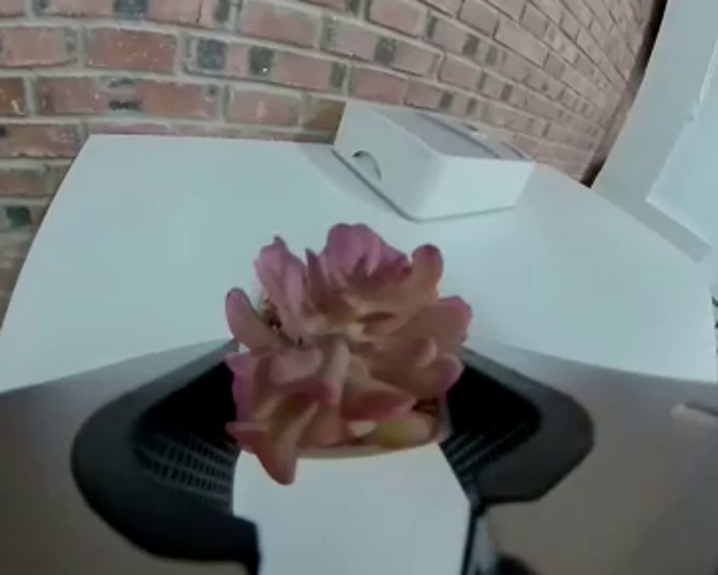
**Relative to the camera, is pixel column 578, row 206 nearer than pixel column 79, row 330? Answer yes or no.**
no

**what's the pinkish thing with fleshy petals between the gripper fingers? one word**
Succulent

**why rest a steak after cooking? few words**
So it keeps its juices

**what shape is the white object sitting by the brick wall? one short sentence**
It's a low rectangular box shape.

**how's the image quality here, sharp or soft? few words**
Soft and slightly blurry

